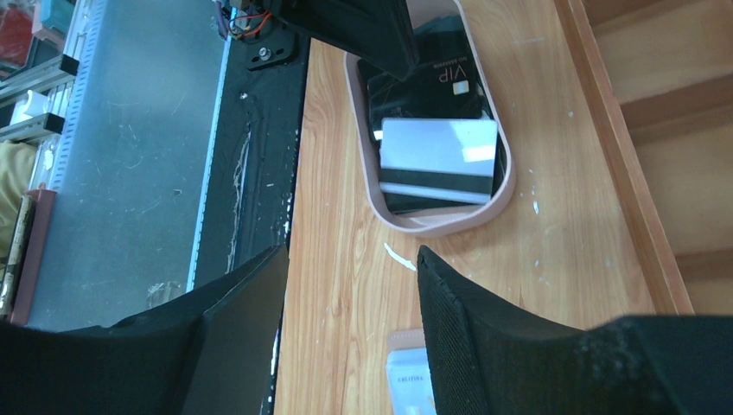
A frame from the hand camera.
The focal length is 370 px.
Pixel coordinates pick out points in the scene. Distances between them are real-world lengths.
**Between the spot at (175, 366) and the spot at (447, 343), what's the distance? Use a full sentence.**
distance from the spot at (175, 366) to the spot at (447, 343) is roughly 5.9 cm

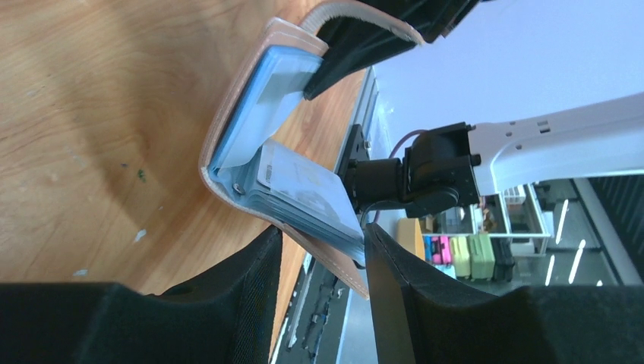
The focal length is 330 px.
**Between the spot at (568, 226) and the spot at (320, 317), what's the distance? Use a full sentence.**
distance from the spot at (568, 226) to the spot at (320, 317) is roughly 449.9 cm

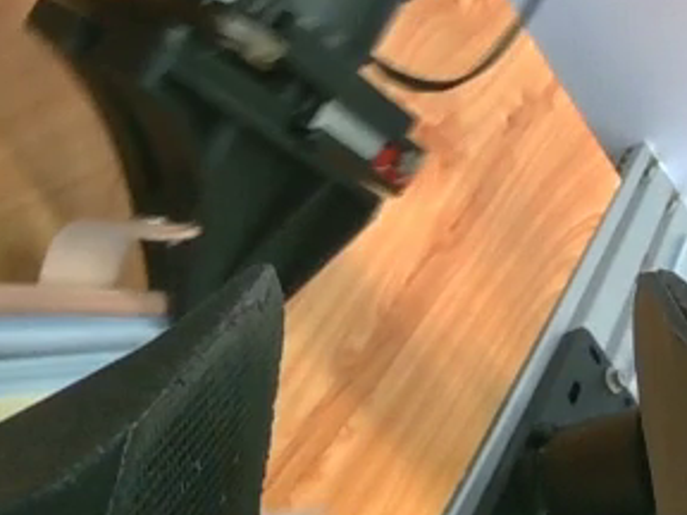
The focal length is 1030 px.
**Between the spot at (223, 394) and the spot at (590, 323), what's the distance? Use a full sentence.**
distance from the spot at (223, 394) to the spot at (590, 323) is roughly 47.7 cm

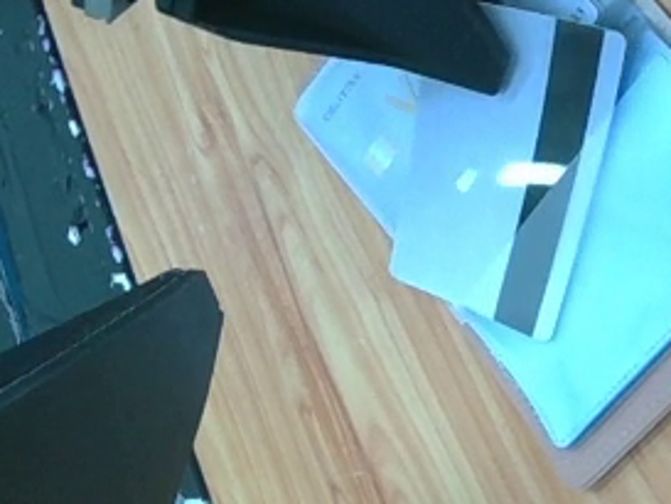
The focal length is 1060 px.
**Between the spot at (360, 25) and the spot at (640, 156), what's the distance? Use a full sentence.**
distance from the spot at (360, 25) to the spot at (640, 156) is roughly 7.7 cm

